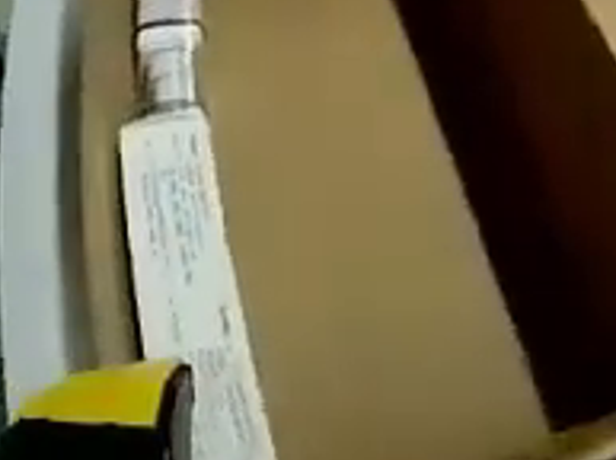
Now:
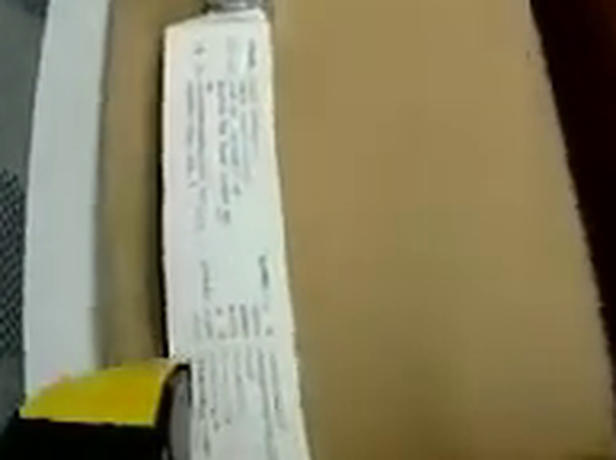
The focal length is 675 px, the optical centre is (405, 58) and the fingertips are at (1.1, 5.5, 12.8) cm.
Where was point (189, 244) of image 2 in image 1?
[159, 301]
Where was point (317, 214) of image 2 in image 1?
[263, 268]
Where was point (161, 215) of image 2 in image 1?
[131, 278]
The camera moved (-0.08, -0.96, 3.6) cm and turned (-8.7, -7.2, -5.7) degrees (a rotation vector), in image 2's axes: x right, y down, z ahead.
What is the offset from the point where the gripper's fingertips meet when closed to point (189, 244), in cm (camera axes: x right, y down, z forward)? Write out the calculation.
In image 1: (159, 301)
Lens distortion: too large to triangulate
Estimated depth ≈ 13.8 cm
Right of the camera ≈ -4.7 cm
Down from the camera ≈ 4.0 cm
From the fingertips = (right, down, depth) − fingertips = (-4.7, 4.0, 13.8) − (1.1, 5.5, 12.8) = (-5.8, -1.5, 1.0) cm
Between the fingers? no
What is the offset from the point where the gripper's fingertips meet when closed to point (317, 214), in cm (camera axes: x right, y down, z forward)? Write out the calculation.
In image 1: (263, 268)
Lens distortion: too large to triangulate
Estimated depth ≈ 20.4 cm
Right of the camera = (x − centre x) × depth ÷ focal length = (317 − 405) × 20.4 ÷ 675 = -2.7 cm
Down from the camera = (y − centre y) × depth ÷ focal length = (214 − 58) × 20.4 ÷ 675 = 4.7 cm
From the fingertips = (right, down, depth) − fingertips = (-2.7, 4.7, 20.4) − (1.1, 5.5, 12.8) = (-3.8, -0.8, 7.6) cm
Between the fingers? no
